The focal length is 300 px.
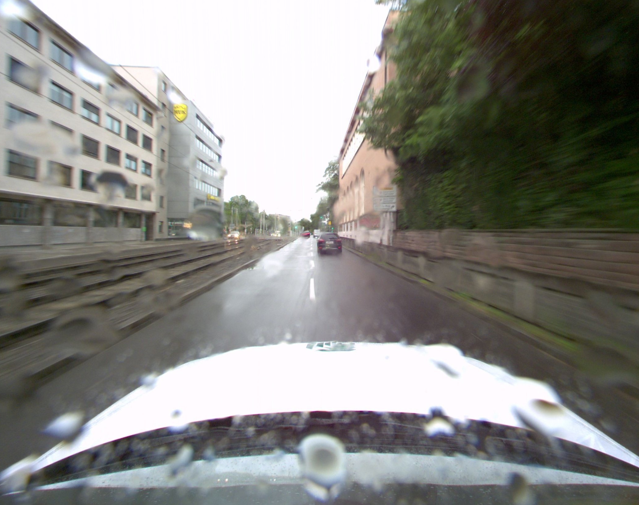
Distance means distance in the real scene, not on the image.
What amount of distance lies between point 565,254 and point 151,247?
1274 inches

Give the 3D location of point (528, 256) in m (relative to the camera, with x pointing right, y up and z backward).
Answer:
(5.09, -0.08, -7.17)

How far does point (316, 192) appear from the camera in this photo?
6614 cm

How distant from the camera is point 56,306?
20.3 ft

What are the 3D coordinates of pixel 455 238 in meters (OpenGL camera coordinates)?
(4.99, 0.53, -10.78)

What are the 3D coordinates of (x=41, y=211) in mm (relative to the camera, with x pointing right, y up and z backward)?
(-20204, 2989, -22058)

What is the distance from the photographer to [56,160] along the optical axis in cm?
2290

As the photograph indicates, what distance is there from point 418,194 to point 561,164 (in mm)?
7946

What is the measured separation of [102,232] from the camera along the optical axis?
28515 millimetres

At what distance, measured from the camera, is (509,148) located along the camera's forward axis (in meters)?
8.41

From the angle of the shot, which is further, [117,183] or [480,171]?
[117,183]

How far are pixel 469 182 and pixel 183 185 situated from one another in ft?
128

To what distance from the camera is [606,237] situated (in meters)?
5.19

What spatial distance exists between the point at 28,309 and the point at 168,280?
3390 millimetres

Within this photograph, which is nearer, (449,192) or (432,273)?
(432,273)

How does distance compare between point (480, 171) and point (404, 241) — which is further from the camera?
point (404, 241)

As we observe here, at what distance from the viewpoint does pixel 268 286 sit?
8240 mm

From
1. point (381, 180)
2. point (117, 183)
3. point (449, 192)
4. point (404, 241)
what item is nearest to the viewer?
point (449, 192)

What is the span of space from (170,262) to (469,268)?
43.2 feet

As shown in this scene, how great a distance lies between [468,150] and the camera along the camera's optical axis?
33.6 feet

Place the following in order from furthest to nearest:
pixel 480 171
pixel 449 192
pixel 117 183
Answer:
1. pixel 117 183
2. pixel 449 192
3. pixel 480 171

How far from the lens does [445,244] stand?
460 inches

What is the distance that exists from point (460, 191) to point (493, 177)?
1778 mm
